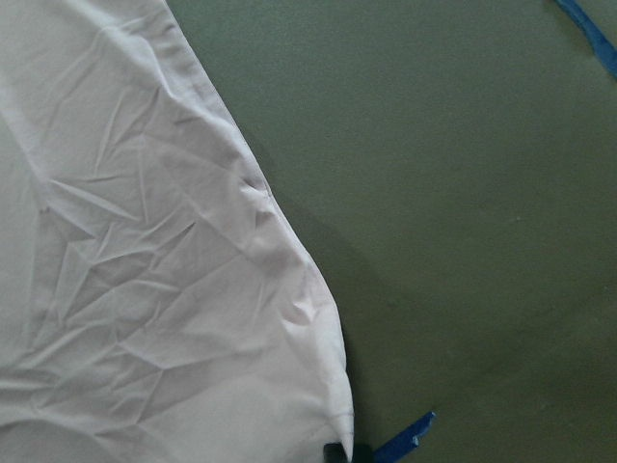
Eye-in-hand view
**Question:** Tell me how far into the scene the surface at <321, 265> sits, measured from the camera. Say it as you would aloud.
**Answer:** Two hundred thirty millimetres

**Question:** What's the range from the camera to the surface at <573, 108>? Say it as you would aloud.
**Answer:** Two hundred twenty-eight millimetres

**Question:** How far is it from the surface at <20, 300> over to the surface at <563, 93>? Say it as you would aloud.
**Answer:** Three hundred six millimetres

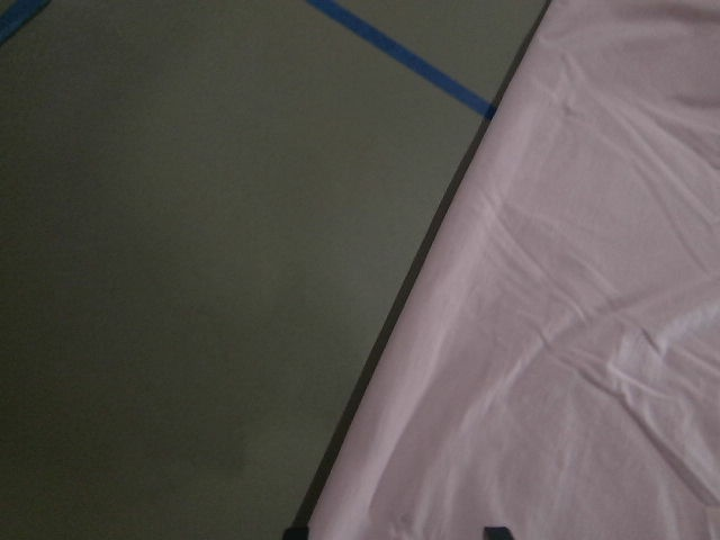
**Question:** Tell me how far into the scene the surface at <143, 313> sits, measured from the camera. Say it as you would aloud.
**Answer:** Two hundred four millimetres

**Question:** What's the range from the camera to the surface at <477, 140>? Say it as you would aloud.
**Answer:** Two hundred seventy-two millimetres

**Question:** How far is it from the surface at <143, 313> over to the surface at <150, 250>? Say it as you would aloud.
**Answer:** Twenty-six millimetres

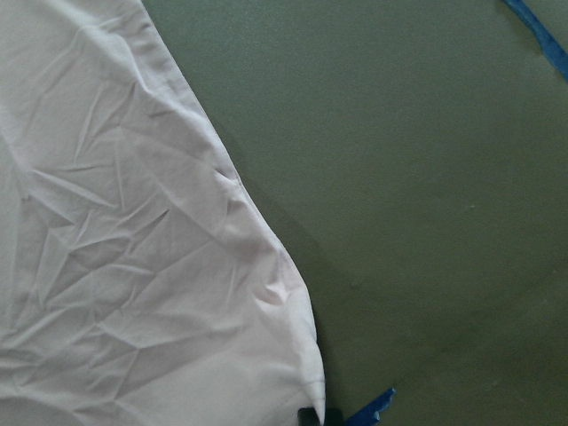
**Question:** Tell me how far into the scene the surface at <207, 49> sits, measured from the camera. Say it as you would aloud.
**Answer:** Two hundred thirty-eight millimetres

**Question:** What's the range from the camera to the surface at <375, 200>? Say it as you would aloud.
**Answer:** Two hundred twenty-four millimetres

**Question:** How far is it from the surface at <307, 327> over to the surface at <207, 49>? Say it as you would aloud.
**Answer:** One hundred sixty-six millimetres

